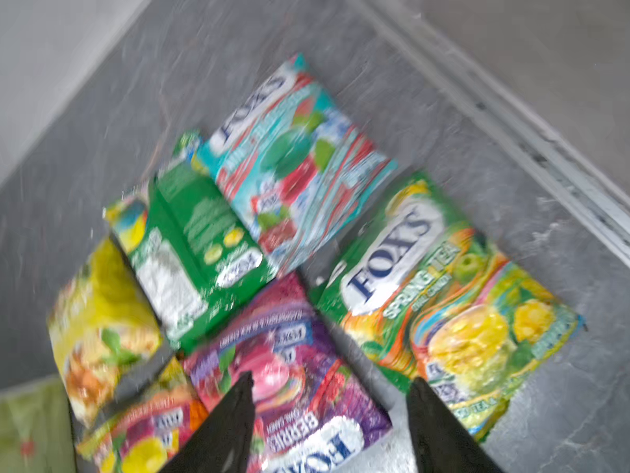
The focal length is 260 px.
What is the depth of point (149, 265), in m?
0.256
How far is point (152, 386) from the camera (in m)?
0.257
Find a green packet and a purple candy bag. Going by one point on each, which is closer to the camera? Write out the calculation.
Green packet: pixel (202, 268), depth ≈ 24.3 cm
Purple candy bag: pixel (320, 419), depth ≈ 20.6 cm
Comparison: 20.6 < 24.3
Closer to the camera: purple candy bag
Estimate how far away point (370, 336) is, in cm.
21.5
